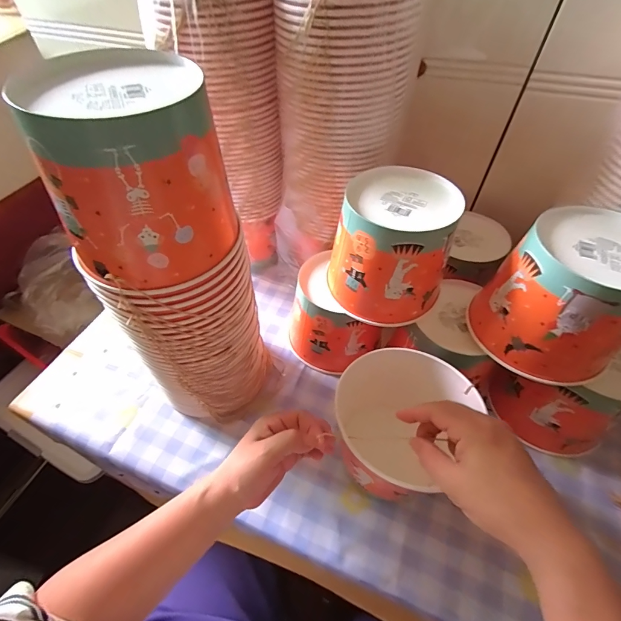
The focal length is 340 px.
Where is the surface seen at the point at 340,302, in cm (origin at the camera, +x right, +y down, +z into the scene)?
(3.9, -1.0, 46.5)

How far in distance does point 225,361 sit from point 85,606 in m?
0.250

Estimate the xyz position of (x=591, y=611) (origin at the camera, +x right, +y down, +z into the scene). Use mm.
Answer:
(167, 181, 207)

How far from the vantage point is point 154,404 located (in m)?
0.512

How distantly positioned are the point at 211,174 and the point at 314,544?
41.9cm

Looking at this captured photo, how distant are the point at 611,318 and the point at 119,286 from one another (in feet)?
1.467

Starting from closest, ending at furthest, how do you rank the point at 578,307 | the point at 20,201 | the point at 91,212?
the point at 91,212
the point at 578,307
the point at 20,201

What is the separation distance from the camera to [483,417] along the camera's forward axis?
0.265m

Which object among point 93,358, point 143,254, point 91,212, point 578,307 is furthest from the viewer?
point 93,358

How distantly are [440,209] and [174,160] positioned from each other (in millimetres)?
285

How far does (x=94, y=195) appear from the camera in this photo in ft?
0.780

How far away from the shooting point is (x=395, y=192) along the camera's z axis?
428mm

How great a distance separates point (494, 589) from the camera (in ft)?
1.267

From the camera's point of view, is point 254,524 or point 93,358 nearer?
point 254,524

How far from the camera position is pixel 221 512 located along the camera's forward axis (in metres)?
0.305

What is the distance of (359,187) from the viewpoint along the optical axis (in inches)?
17.03

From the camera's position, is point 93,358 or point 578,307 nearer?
point 578,307

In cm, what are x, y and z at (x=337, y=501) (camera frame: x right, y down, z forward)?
(3.3, 24.6, 43.4)

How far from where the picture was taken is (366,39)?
37.2 centimetres

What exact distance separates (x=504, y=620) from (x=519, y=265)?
382 mm

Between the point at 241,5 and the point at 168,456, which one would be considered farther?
the point at 168,456

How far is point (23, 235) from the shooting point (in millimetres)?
822

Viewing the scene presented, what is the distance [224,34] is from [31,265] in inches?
29.87
